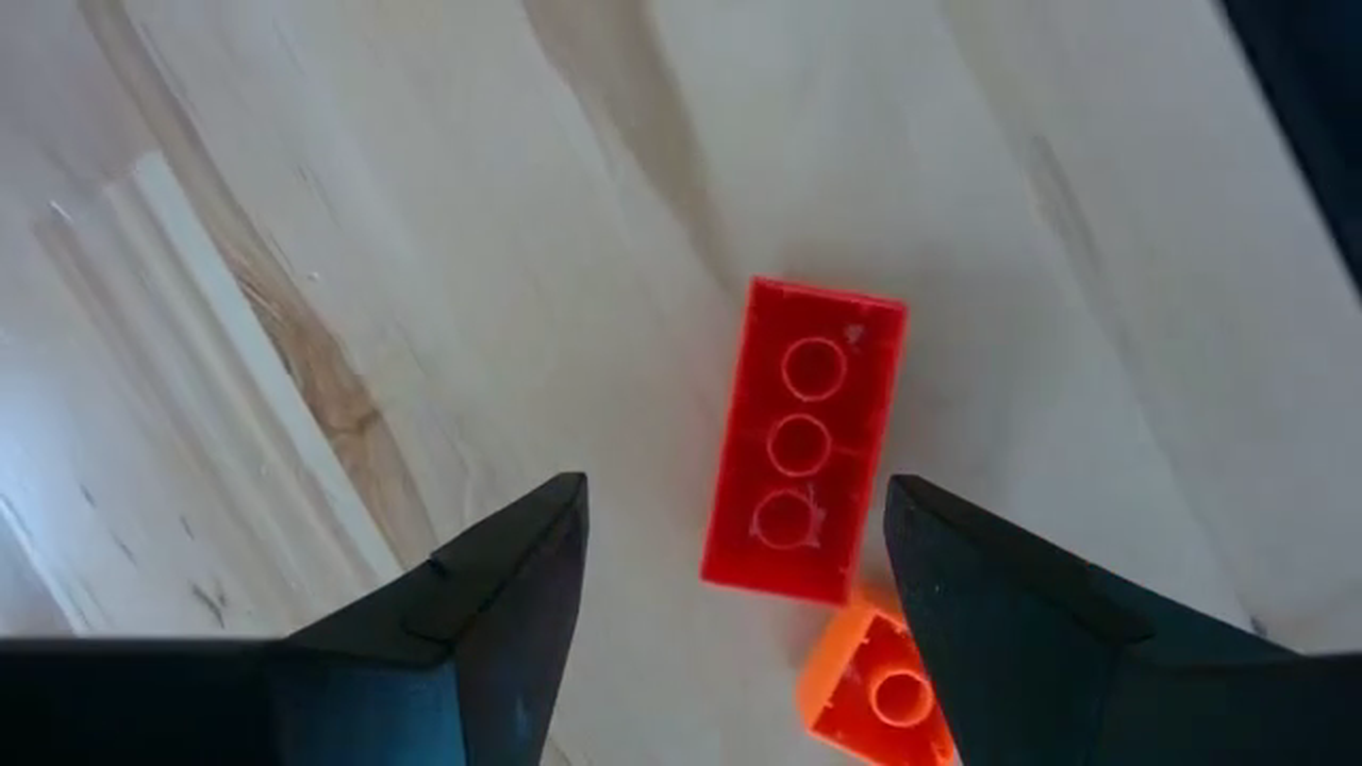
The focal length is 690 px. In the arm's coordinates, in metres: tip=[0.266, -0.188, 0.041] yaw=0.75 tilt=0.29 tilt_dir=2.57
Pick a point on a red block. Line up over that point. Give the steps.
Red block: at (803, 435)
Going straight down, the gripper lands at: (747, 473)
Error right in the picture ≈ 0.011 m
Error up in the picture ≈ 0.009 m
Picture right, in the arm's axes = (cos(yaw), sin(yaw)) = (cos(0.75), sin(0.75)) = (0.732, 0.682)
Picture up, in the arm's axes = (-sin(yaw), cos(yaw)) = (-0.682, 0.732)
Move = error right * picture right + error up * picture up = 0.011 * (0.732, 0.682) + 0.009 * (-0.682, 0.732) = (0.002, 0.014) m
Target = tip + move = (0.266, -0.188) + (0.002, 0.014) = (0.268, -0.174) m
Length of the move = sqrt(0.002^2 + 0.014^2) = 0.014 m
Already lined up (within 0.02 m)? 0.014 < 0.02, so yes
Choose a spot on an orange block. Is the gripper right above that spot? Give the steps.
Orange block: at (884, 703)
Going straight down, the gripper lands at: (747, 473)
Error right in the picture ≈ 0.029 m
Error up in the picture ≈ -0.049 m
Picture right, in the arm's axes = (cos(yaw), sin(yaw)) = (cos(0.75), sin(0.75)) = (0.732, 0.682)
Picture up, in the arm's axes = (-sin(yaw), cos(yaw)) = (-0.682, 0.732)
Move = error right * picture right + error up * picture up = 0.029 * (0.732, 0.682) + (-0.049) * (-0.682, 0.732) = (0.055, -0.016) m
Target = tip + move = (0.266, -0.188) + (0.055, -0.016) = (0.321, -0.204) m
Length of the move = sqrt(0.055^2 + (-0.016)^2) = 0.057 m
Lined up (within 0.02 m)? 0.057 >= 0.02, so no
